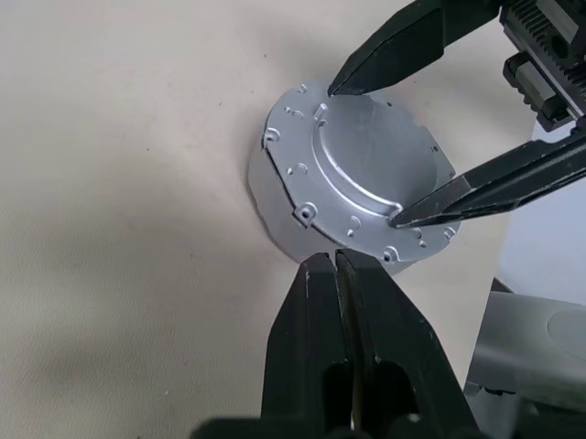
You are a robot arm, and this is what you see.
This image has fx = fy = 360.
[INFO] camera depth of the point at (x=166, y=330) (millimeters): 112
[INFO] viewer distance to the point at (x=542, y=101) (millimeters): 130
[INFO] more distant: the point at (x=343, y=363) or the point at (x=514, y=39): point at (x=514, y=39)
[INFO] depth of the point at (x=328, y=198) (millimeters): 131
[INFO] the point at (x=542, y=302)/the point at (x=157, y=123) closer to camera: point at (x=157, y=123)
